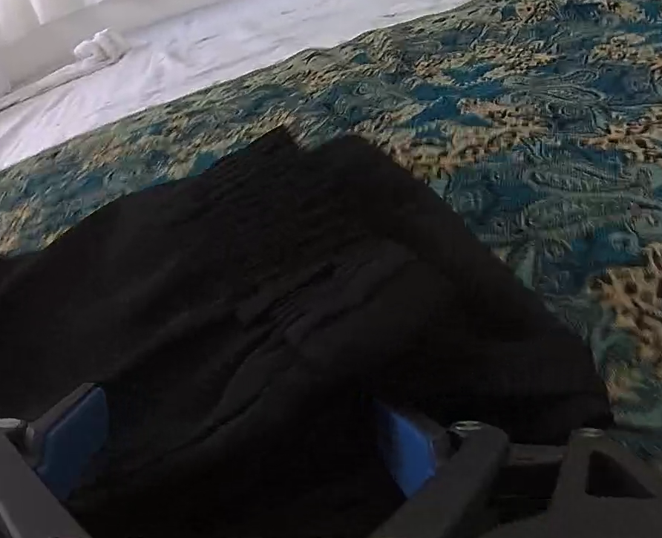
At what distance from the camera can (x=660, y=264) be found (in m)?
0.19

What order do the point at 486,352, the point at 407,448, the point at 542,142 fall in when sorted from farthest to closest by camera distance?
the point at 542,142
the point at 486,352
the point at 407,448

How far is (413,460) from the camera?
0.339 ft

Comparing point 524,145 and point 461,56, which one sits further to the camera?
point 461,56

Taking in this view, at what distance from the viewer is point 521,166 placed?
27.5cm

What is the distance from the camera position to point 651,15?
40.9 centimetres

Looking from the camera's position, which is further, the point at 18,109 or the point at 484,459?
the point at 18,109

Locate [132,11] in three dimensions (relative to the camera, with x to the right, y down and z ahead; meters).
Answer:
(-0.581, -0.792, 1.481)

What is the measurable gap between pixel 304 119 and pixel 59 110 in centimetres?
63.9

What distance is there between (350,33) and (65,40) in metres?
1.22

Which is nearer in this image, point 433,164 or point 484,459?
point 484,459

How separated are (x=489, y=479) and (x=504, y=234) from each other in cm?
17.1

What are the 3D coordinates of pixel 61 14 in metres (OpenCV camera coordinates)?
(-0.800, -0.790, 1.422)

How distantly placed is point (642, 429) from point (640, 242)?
0.09 meters

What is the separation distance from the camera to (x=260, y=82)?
22.26 inches

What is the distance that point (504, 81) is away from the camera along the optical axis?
0.38 m

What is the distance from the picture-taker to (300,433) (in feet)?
0.41

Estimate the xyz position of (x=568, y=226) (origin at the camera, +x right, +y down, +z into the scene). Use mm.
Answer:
(103, -17, 223)

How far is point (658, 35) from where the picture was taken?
375 millimetres

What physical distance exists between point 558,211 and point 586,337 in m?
0.08

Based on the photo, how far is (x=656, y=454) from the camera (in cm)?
12.7

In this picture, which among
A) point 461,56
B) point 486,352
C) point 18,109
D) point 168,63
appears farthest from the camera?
point 18,109

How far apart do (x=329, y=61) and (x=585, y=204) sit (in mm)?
397
